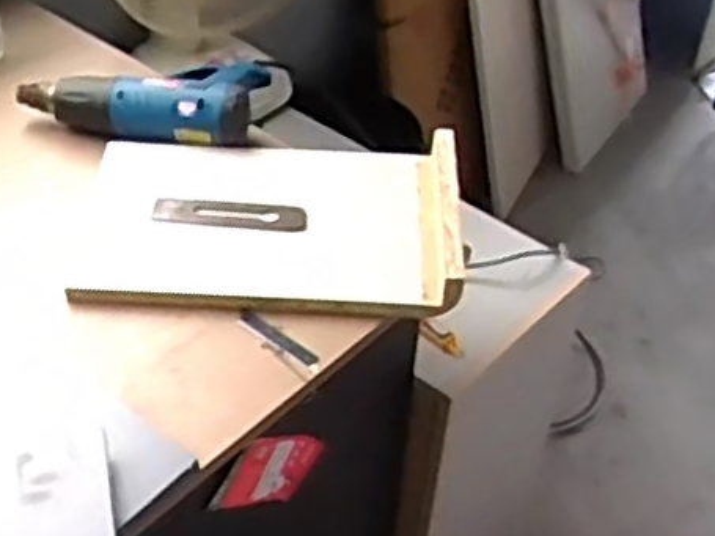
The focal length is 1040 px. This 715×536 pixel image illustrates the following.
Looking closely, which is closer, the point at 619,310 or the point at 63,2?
the point at 63,2

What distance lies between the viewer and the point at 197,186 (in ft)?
3.65

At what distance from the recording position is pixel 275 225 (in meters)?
1.08

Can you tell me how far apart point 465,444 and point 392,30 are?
2.581 feet

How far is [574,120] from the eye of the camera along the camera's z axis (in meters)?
2.31

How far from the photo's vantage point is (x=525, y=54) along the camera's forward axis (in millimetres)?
2176

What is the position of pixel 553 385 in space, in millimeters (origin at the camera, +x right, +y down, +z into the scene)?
(317, 192, 1706)

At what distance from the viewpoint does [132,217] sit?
3.537 feet

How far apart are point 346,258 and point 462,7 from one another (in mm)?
1099

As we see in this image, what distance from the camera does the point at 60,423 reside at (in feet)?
2.77

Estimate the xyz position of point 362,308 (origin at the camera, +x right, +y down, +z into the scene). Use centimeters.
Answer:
(0.4, 3.9, 99.9)

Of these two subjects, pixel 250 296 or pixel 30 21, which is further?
pixel 30 21

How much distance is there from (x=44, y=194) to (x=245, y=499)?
392 mm

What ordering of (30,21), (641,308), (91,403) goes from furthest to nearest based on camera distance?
1. (641,308)
2. (30,21)
3. (91,403)

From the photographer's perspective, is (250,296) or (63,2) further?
(63,2)

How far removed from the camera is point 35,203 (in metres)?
1.09

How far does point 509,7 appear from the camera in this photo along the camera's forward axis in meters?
2.10

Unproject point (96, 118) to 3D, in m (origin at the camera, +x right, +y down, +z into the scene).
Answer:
(-0.295, -0.169, 1.163)

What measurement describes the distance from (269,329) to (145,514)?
9.00 inches

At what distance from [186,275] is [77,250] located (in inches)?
4.70

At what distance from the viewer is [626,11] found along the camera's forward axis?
7.623ft

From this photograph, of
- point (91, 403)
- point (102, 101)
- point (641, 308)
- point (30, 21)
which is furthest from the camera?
point (641, 308)

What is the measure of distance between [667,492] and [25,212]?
1.21 m
